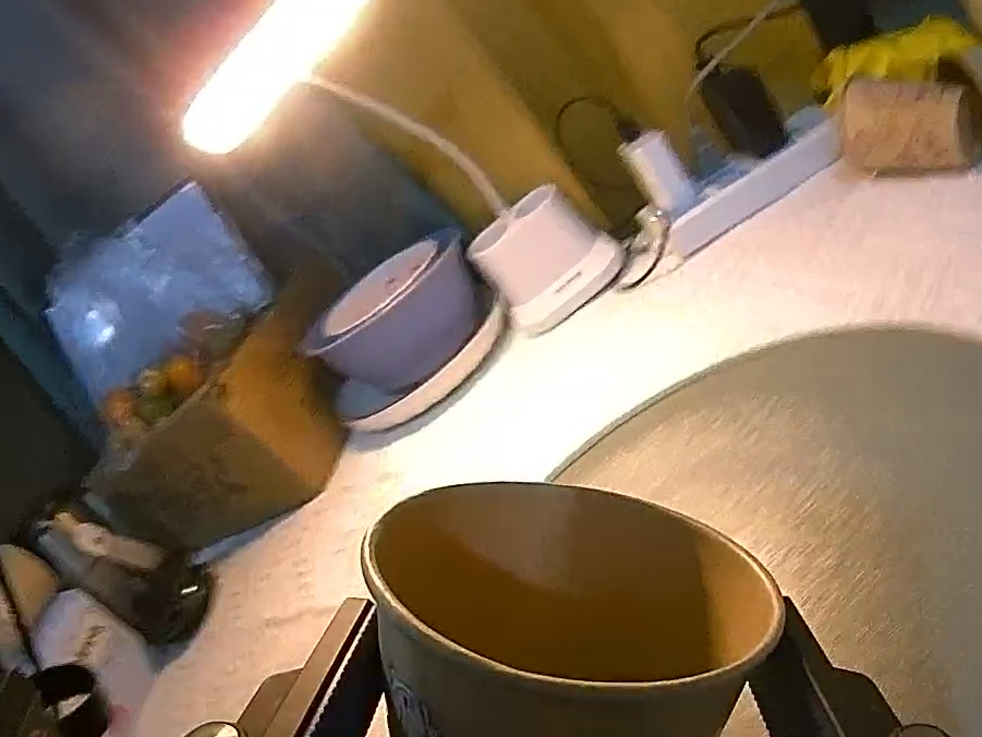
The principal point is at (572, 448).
What translation vector, in centimeters, points from the camera to the brown paper cup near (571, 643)? Axes: x right, y down, z forward. -> 0.1, 4.6, 13.8
Tell me the x, y and z of the desk lamp as seen from the camera, in centimeters, with x right, y down, z forward. -> -2.2, -14.3, 54.5
Using a camera-centered coordinate system with x right, y down, z forward, where is the power strip, in centimeters? -> 18.9, -21.3, 46.2
